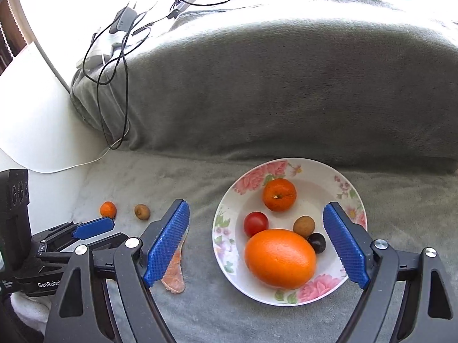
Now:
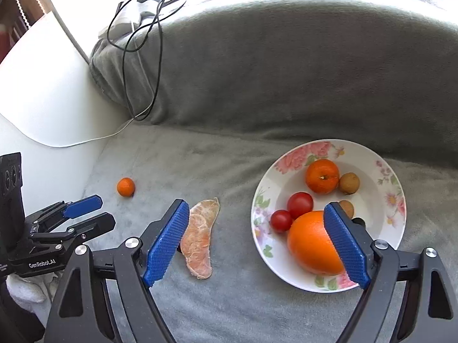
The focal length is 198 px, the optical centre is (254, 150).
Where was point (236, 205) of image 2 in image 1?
[203, 225]
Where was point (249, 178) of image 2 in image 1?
[214, 199]
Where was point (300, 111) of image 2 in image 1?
[257, 133]
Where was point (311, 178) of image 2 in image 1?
[266, 198]
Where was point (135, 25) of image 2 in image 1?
[107, 57]
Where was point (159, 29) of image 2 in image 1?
[124, 63]
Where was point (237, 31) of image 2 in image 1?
[187, 64]
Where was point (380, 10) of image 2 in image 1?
[318, 25]
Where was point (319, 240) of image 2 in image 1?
[269, 257]
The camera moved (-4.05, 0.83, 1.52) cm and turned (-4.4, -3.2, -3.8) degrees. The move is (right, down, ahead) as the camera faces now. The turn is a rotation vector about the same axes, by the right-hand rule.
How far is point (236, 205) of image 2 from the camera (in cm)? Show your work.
Match in image 1: (203, 225)
Lens distortion: too large to triangulate
Estimated depth ≈ 25.6 cm
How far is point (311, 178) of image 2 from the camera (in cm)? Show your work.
Match in image 1: (266, 198)
Lens distortion: small
With the camera's turn undone = (266, 198) rotated by (4.4, 3.2, 3.8) degrees = (274, 183)
Parallax in x = 274 - 311 = -37 px
Pixels from centre = 274 - 254 = 20 px
Depth = (focal length * move right - pixels from centre * move ahead) / parallax = (198 * (-4.05) - 20 * 1.52) / (-37) = (-801.9 - 30.4) / (-37) = -832.3 / (-37) = 22.5 cm
